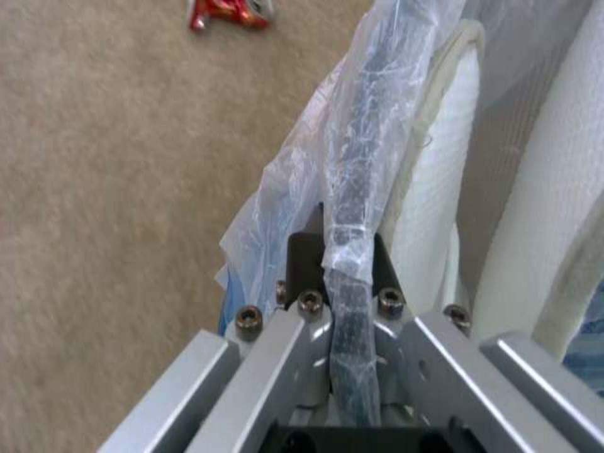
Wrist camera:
Is point column 38, row 413 more remote from the camera than point column 146, row 175?
[A] No
[B] Yes
Answer: [A]
What's the camera depth reading for point column 123, row 21?
[A] 0.144 meters
[B] 0.085 meters
[C] 0.244 meters
[D] 0.412 meters
Answer: [D]
How far from the camera would you say point column 218, row 267 is?
[A] 0.353 meters
[B] 0.115 meters
[C] 0.202 meters
[D] 0.066 meters
Answer: [A]
What's the depth to point column 333, row 18?
[A] 0.310 meters
[B] 0.696 meters
[C] 0.464 meters
Answer: [C]
Say the depth of point column 66, row 416.
[A] 0.111 meters
[B] 0.298 meters
[C] 0.182 meters
[D] 0.489 meters
Answer: [B]
Point column 207, row 241 — depth?
[A] 0.359 meters
[B] 1.044 meters
[C] 0.731 meters
[D] 0.512 meters
Answer: [A]
Find the real distance, not the image one, between point column 333, row 18 and point column 38, row 413.
[A] 0.925 meters
[B] 0.509 meters
Answer: [B]
